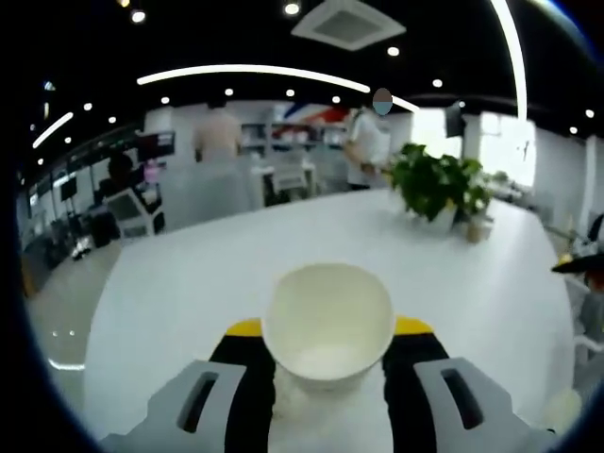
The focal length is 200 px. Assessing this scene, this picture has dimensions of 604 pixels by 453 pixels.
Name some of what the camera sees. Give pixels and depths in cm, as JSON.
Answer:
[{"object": "white paper cup", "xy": [327, 321], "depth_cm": 12.4}, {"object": "plant", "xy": [435, 179], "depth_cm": 51.4}]

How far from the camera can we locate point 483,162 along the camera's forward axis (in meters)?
3.793

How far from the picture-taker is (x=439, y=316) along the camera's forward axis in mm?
301

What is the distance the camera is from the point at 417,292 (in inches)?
14.63

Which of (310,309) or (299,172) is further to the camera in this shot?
(299,172)

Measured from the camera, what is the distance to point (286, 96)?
449.8cm

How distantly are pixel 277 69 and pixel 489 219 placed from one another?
3.662 m

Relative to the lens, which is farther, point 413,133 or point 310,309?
point 413,133

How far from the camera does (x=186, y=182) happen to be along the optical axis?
27.71 inches

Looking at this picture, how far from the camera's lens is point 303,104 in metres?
4.837

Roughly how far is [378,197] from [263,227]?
0.704 m

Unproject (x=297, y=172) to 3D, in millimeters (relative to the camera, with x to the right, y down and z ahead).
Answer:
(-353, -853, 2770)

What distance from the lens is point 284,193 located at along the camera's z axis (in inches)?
108.61

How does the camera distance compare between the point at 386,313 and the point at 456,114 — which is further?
the point at 456,114

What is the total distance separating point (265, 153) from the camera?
467.3 centimetres

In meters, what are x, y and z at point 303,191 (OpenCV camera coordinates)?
(-0.278, -0.598, 2.891)

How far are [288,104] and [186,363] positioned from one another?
578.2 cm

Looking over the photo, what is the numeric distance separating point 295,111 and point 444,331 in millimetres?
5803
